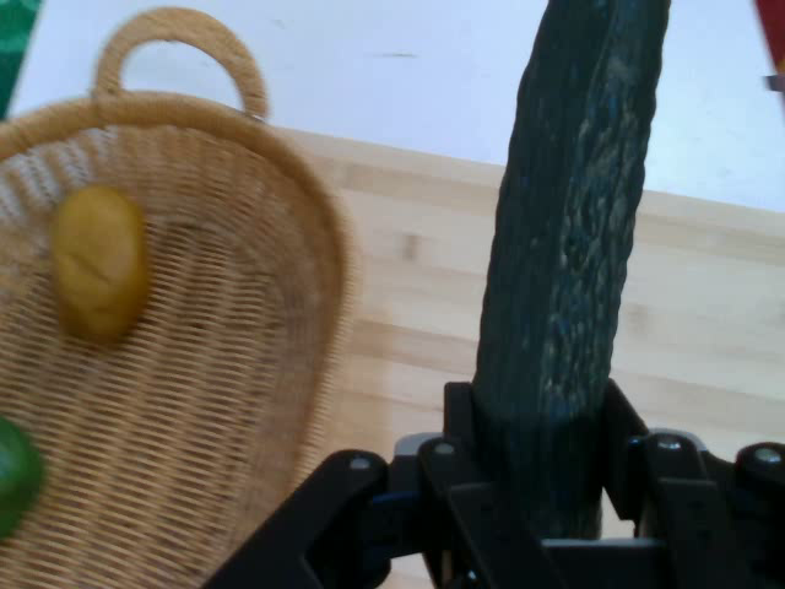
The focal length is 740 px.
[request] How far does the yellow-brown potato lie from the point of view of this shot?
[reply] approximately 40.8 cm
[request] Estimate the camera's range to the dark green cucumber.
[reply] approximately 15.2 cm
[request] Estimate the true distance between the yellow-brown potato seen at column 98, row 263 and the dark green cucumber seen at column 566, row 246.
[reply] approximately 32.2 cm
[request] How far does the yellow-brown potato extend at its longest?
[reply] approximately 9.0 cm
